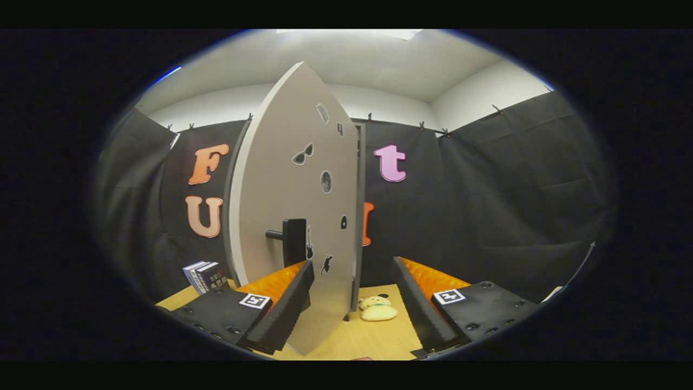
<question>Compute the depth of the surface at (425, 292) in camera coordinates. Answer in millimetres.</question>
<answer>around 90mm</answer>
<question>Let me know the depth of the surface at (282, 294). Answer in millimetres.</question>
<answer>around 91mm</answer>
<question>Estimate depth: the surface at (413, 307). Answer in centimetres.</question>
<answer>around 8.8cm</answer>
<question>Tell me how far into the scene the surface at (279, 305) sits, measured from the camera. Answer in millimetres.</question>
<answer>around 77mm</answer>
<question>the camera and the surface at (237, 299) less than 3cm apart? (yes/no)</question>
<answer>no</answer>
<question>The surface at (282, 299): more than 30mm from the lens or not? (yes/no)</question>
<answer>yes</answer>
